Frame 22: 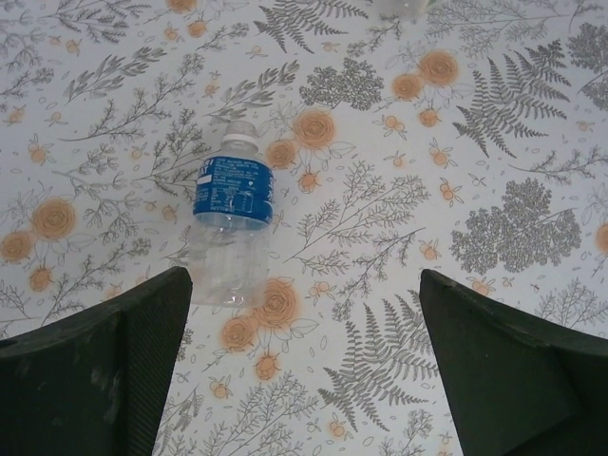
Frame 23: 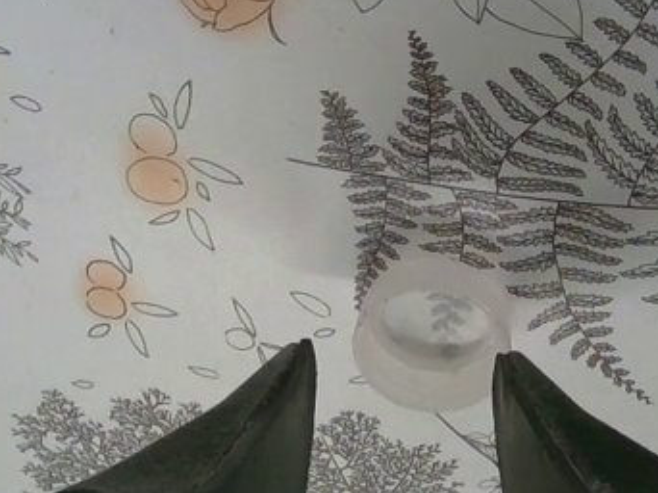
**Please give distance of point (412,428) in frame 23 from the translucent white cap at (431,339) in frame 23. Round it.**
Taking depth into account, point (412,428) in frame 23 and the translucent white cap at (431,339) in frame 23 are 3 centimetres apart.

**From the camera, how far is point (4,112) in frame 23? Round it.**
Relative to the camera, point (4,112) in frame 23 sits at a depth of 16 centimetres.

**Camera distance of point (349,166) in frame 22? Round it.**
Measured from the camera, point (349,166) in frame 22 is 36 centimetres away.

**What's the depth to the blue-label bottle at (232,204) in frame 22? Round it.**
From the lens, the blue-label bottle at (232,204) in frame 22 is about 29 centimetres away.

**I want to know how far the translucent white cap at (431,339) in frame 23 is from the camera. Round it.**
Looking through the camera, the translucent white cap at (431,339) in frame 23 is about 17 centimetres away.

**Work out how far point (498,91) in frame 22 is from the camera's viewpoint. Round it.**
The estimated depth of point (498,91) in frame 22 from the camera is 38 centimetres.

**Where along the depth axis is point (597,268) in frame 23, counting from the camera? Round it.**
Measured from the camera, point (597,268) in frame 23 is 15 centimetres away.

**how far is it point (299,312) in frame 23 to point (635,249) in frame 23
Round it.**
Point (299,312) in frame 23 and point (635,249) in frame 23 are 7 centimetres apart.

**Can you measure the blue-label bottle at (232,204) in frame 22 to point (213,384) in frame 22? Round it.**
distance from the blue-label bottle at (232,204) in frame 22 to point (213,384) in frame 22 is roughly 16 centimetres

